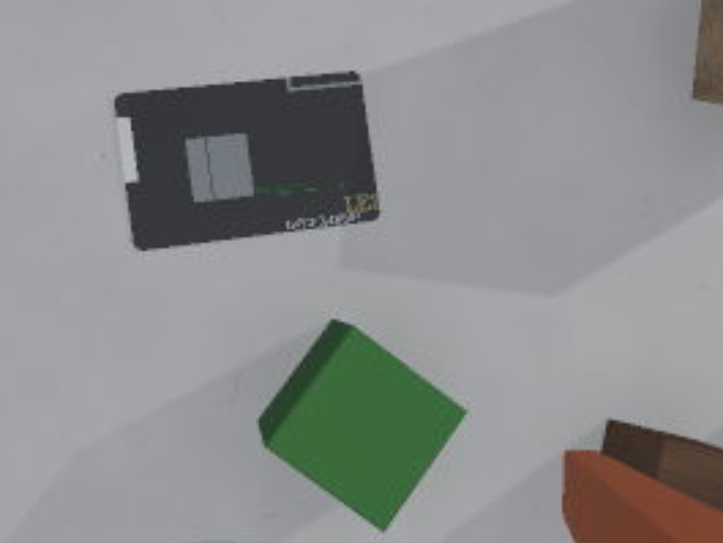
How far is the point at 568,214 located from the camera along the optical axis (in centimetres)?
28.0

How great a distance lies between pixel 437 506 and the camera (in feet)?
0.881

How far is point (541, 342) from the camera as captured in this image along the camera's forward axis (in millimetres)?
277

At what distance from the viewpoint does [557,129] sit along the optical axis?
27.9cm

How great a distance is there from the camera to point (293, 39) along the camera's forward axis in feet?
0.858

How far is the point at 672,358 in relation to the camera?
0.286 m

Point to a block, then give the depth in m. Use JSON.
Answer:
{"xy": [358, 424], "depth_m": 0.220}

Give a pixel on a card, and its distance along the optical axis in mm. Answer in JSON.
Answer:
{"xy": [246, 159], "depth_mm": 257}

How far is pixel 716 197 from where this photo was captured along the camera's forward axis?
0.291 m

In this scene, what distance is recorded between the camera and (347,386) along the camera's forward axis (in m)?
0.220

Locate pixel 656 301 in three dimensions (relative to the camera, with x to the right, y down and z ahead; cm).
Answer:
(11.2, 1.1, 28.6)
